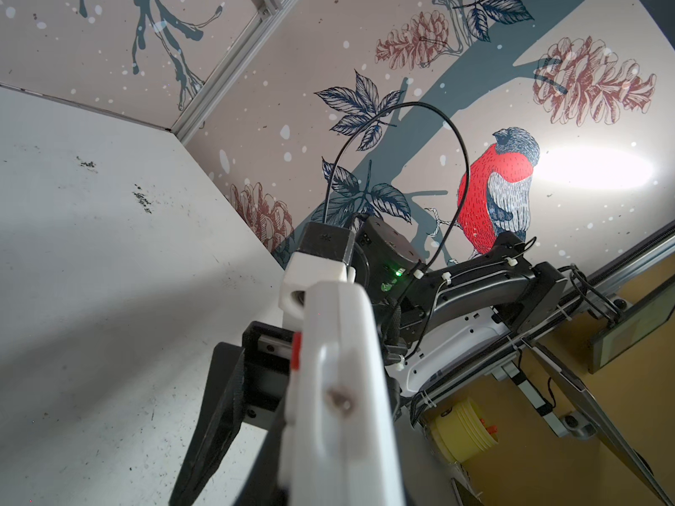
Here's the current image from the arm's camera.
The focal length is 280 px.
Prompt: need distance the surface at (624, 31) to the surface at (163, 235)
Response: around 0.987 metres

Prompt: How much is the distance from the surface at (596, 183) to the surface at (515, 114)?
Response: around 0.237 metres

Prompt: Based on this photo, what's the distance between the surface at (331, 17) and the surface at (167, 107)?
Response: around 0.476 metres

